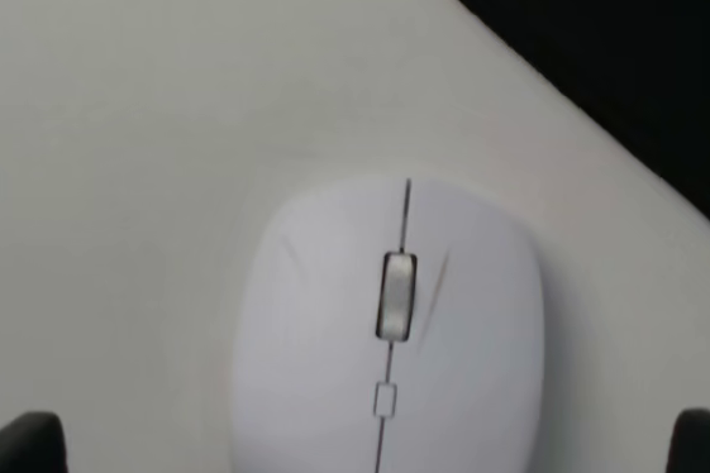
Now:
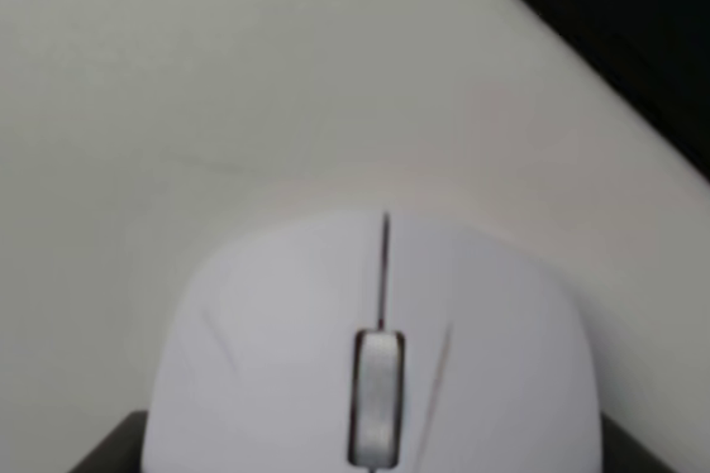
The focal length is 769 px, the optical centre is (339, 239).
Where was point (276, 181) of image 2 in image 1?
[324, 155]
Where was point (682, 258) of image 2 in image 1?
[615, 206]
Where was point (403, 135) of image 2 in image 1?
[412, 121]
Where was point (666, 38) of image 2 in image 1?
[592, 49]
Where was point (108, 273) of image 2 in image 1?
[208, 223]
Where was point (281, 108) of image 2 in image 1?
[327, 104]
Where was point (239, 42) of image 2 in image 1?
[299, 60]
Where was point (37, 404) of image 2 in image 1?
[158, 318]
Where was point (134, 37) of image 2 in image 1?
[228, 58]
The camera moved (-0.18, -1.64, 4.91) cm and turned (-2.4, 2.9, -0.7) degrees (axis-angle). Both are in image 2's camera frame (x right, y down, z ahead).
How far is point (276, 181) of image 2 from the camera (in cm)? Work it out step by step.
Match in image 1: (324, 155)
Lens distortion: small
Without the rotation = (324, 155) rotated by (2.4, -2.9, 0.7) degrees = (286, 122)
Parallax in y = 122 − 181 = -59 px
Pixels from centre = 122 − 239 = -117 px
Depth = (focal length × move down − pixels from centre × move ahead) ÷ parallax = (769 × (-1.64) − (-117) × 4.91) ÷ (-59) = (-1261.16 − (-574.47)) ÷ (-59) = -686.69 ÷ (-59) = 11.6 cm
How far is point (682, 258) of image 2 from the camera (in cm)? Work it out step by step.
Match in image 1: (615, 206)
Lens distortion: small
Without the rotation = (615, 206) rotated by (2.4, -2.9, 0.7) degrees = (573, 178)
Parallax in x = 573 − 682 = -109 px
Pixels from centre = 573 − 339 = 234 px
Depth = (focal length × move right − pixels from centre × move ahead) ÷ parallax = (769 × (-0.18) − 234 × 4.91) ÷ (-109) = (-138.42 − 1148.94) ÷ (-109) = -1287.36 ÷ (-109) = 11.8 cm
